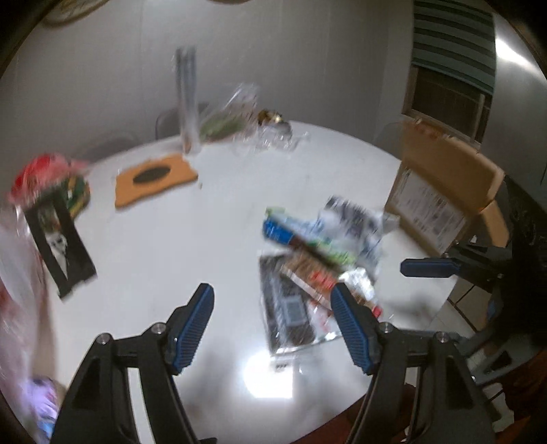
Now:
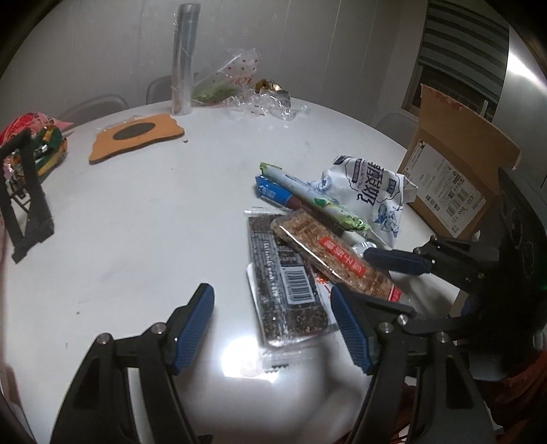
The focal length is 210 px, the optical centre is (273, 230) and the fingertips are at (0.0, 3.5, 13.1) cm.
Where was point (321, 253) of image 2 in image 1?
[313, 285]
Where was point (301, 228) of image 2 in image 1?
[299, 266]
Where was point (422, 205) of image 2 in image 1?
[411, 228]
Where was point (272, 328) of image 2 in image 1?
[276, 342]
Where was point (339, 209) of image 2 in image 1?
[328, 249]
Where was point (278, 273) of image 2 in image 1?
[281, 302]
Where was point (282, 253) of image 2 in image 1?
[285, 287]
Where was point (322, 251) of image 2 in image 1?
[314, 283]
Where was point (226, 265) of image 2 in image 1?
[242, 296]
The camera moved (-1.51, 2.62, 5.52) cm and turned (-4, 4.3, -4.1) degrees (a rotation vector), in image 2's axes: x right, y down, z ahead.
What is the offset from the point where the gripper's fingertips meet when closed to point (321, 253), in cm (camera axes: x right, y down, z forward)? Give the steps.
In image 1: (313, 285)
Lens distortion: small
Without the rotation = (313, 285) rotated by (4, -4.3, 4.1) degrees = (293, 271)
Disparity in x = 293 − 321 = -28 px
Pixels from centre = 293 − 273 = 20 px
Depth = (focal length × move right − pixels from centre × move ahead) ÷ disparity = (210 × (-1.51) − 20 × 5.52) ÷ (-28) = (-317.1 − 110.4) ÷ (-28) = -427.5 ÷ (-28) = 15.3 cm
Right of the camera = (x − centre x) × depth ÷ focal length = (321 − 273) × 15.3 ÷ 210 = 3.5 cm
Down from the camera = (y − centre y) × depth ÷ focal length = (253 − 230) × 15.3 ÷ 210 = 1.7 cm
From the fingertips = (right, down, depth) − fingertips = (3.5, 1.7, 15.3) − (0.0, 3.5, 13.1) = (3.5, -1.8, 2.2) cm
Between the fingers? no
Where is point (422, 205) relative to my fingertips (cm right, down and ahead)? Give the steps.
In image 1: (411, 228)
Lens distortion: too large to triangulate
Estimated depth ≈ 25.0 cm
Right of the camera ≈ 22.0 cm
Down from the camera ≈ -3.7 cm
From the fingertips = (right, down, depth) − fingertips = (22.0, -3.7, 25.0) − (0.0, 3.5, 13.1) = (22.0, -7.2, 11.9) cm
Between the fingers? no
